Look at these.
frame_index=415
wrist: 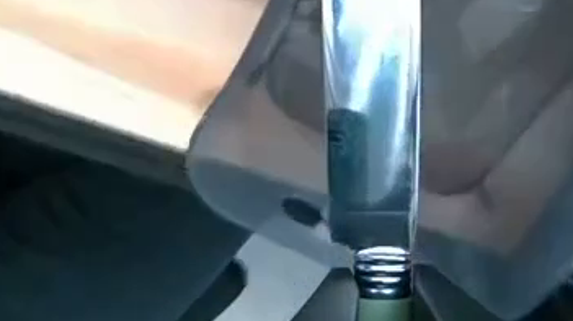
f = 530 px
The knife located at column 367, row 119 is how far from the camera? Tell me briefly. Roughly 10.4 centimetres.
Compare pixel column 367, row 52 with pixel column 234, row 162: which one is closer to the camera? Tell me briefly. Pixel column 367, row 52, by the look of it.
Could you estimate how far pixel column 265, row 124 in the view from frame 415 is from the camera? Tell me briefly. Close to 26.4 centimetres.
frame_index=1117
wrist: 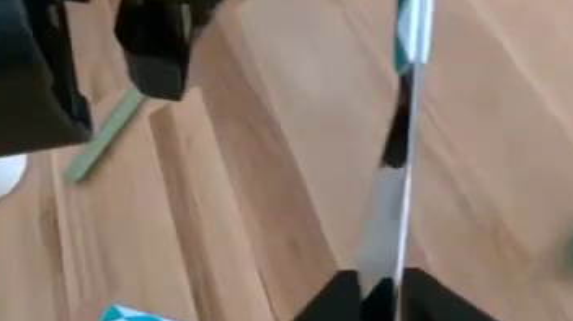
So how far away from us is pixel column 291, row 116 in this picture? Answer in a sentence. I'd say 33.7 centimetres.
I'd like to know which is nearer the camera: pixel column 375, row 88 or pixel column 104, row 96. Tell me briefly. pixel column 375, row 88
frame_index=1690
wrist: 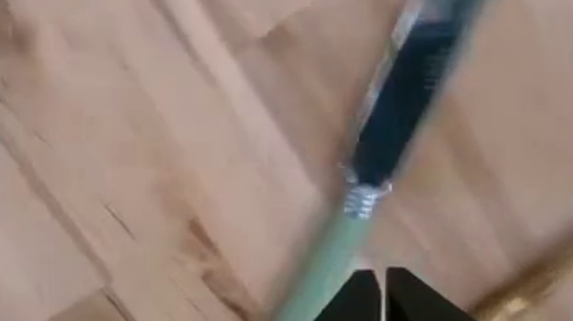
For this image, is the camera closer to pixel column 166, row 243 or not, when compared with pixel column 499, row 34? No.
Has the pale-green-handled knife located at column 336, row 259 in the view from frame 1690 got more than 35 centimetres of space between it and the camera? No.
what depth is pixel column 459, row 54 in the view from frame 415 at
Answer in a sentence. The depth is 23.3 centimetres.
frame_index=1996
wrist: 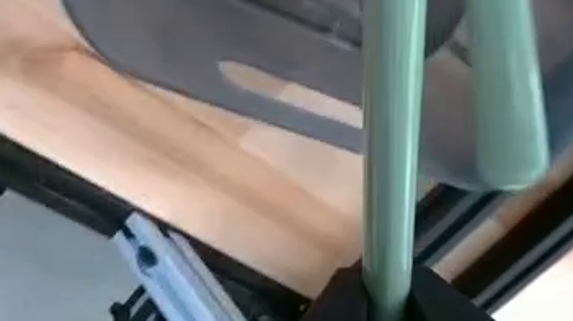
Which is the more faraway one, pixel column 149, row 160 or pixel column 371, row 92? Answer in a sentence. Pixel column 149, row 160 is the more distant one.
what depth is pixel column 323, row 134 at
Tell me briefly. Around 23.3 centimetres.
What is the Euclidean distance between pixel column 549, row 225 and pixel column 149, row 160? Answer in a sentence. I'd say 19.7 centimetres.
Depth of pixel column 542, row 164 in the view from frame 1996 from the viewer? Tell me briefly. Estimated at 12.1 centimetres.
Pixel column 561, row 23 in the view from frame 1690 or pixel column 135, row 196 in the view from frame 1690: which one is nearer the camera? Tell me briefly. Closer: pixel column 561, row 23 in the view from frame 1690
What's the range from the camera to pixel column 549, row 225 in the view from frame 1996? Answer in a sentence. It's 25.9 centimetres away.
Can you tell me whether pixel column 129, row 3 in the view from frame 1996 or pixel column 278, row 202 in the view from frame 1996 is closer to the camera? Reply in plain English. Pixel column 129, row 3 in the view from frame 1996, it seems.
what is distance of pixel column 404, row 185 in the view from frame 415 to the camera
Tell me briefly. Roughly 10.4 centimetres from the viewpoint.
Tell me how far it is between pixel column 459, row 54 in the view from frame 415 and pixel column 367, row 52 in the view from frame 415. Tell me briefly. ~14.7 centimetres
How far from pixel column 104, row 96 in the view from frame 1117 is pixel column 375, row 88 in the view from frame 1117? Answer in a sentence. It comes to 21.7 centimetres.
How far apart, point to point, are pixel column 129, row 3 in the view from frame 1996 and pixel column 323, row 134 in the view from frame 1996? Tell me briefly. Around 9.2 centimetres.
